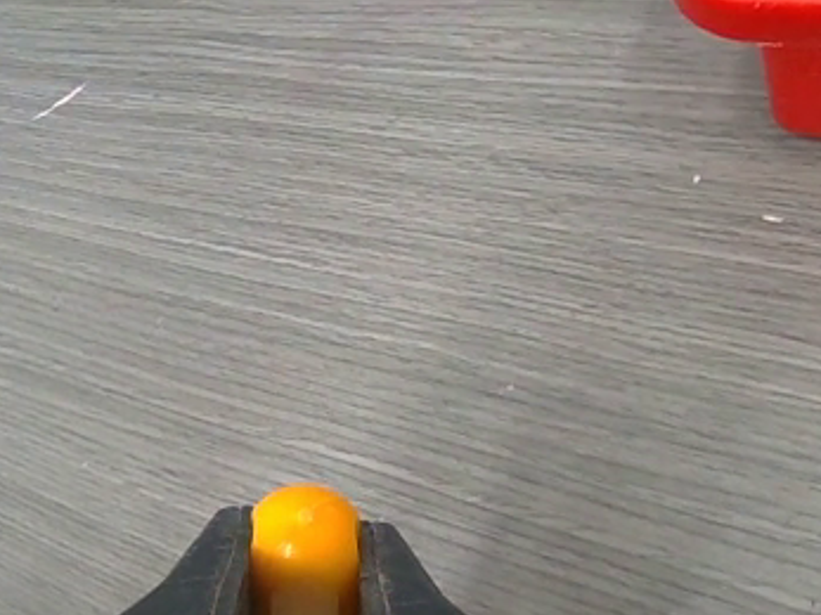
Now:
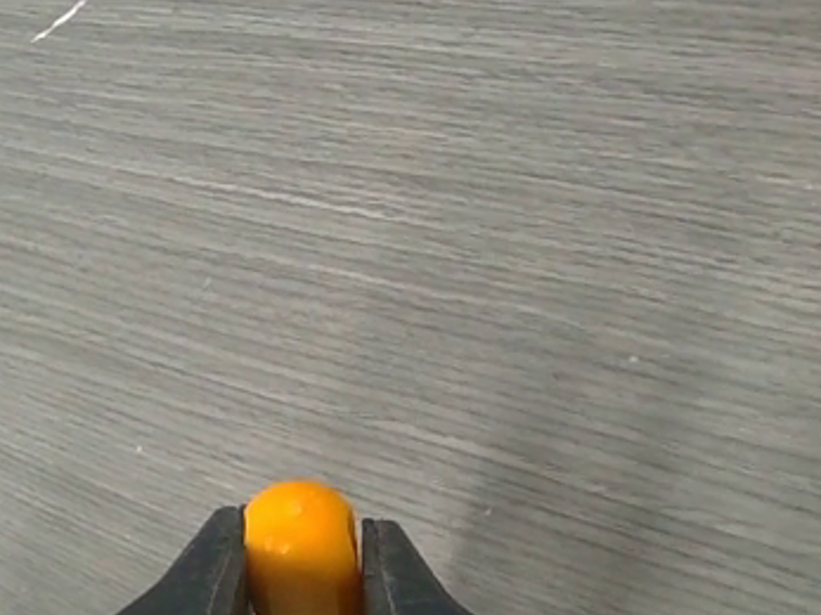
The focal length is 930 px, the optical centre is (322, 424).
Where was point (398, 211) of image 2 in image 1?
[325, 263]
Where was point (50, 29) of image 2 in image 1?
[51, 109]
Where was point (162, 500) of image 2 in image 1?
[100, 510]
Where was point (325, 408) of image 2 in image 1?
[249, 428]
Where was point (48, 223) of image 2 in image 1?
[30, 269]
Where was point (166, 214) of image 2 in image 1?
[131, 262]
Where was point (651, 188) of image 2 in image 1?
[532, 246]
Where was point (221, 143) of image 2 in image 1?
[183, 204]
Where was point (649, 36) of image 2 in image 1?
[536, 125]
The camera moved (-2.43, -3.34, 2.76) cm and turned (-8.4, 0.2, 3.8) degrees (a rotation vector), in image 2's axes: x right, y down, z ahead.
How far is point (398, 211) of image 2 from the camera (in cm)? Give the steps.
Match in image 1: (325, 263)
Lens distortion: small
Corrected for the turn = (325, 263) rotated by (8.4, -0.2, -3.8) degrees = (306, 118)
Parallax in y = 118 - 211 = -93 px
Pixels from centre = 118 - 424 = -306 px
Depth = (focal length * move down - pixels from centre * move ahead) / parallax = (930 * (-3.34) - (-306) * 2.76) / (-93) = (-3106.2 - (-844.56)) / (-93) = -2261.64 / (-93) = 24.3 cm
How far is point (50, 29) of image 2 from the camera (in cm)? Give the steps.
Match in image 1: (51, 109)
Lens distortion: small
Corrected for the turn = (51, 109) rotated by (8.4, -0.2, -3.8) degrees = (4, -32)
Parallax in y = -32 - 29 = -61 px
Pixels from centre = -32 - 424 = -456 px
Depth = (focal length * move down - pixels from centre * move ahead) / parallax = (930 * (-3.34) - (-456) * 2.76) / (-61) = (-3106.2 - (-1258.56)) / (-61) = -1847.64 / (-61) = 30.3 cm
